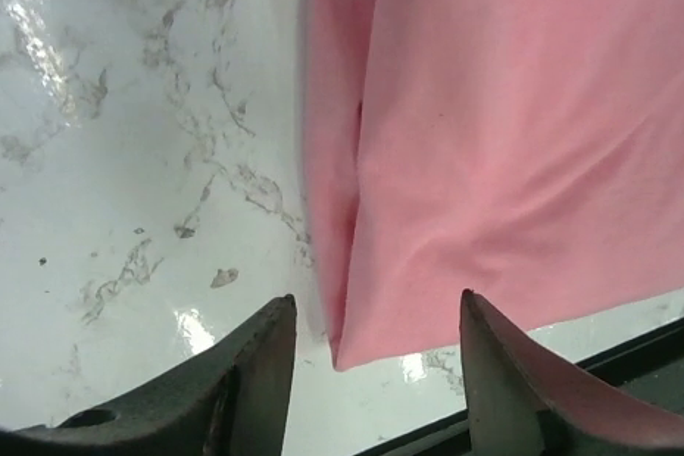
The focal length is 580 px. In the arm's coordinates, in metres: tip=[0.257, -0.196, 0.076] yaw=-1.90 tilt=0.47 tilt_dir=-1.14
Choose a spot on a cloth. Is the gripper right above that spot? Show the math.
Cloth: pixel (574, 90)
Going straight down, the gripper lands at: (313, 197)
Error right in the picture ≈ 0.088 m
Error up in the picture ≈ 0.034 m
Picture right, in the arm's axes = (cos(yaw), sin(yaw)) = (cos(-1.90), sin(-1.90)) = (-0.323, -0.946)
Picture up, in the arm's axes = (-sin(yaw), cos(yaw)) = (0.946, -0.323)
Move = error right * picture right + error up * picture up = 0.088 * (-0.323, -0.946) + 0.034 * (0.946, -0.323) = (0.004, -0.094) m
Goal = tip + move = (0.257, -0.196) + (0.004, -0.094) = (0.261, -0.290) m
Length of the move = sqrt(0.004^2 + (-0.094)^2) = 0.094 m
Lined up (within 0.02 m)? 0.094 >= 0.02, so no
